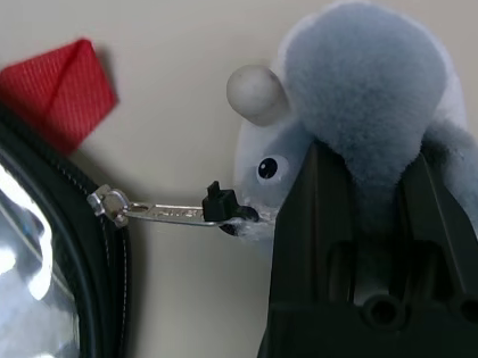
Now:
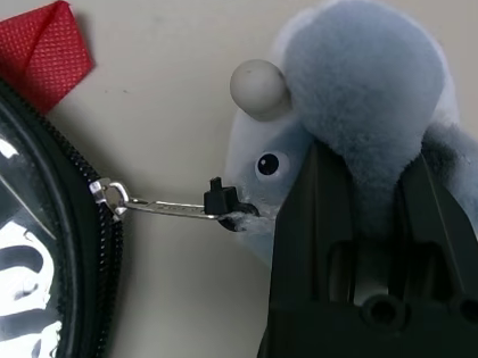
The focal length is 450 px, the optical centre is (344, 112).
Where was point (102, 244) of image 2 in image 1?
moved
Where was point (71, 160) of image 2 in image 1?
moved
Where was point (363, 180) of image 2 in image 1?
moved
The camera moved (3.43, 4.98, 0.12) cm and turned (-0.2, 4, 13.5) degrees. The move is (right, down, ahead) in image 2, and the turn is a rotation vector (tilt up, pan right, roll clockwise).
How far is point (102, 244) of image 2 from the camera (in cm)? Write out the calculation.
Match in image 1: it moved, so can't triangulate
Estimated depth ≈ 13.8 cm
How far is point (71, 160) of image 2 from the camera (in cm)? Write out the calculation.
Match in image 1: it moved, so can't triangulate
Estimated depth ≈ 13.8 cm
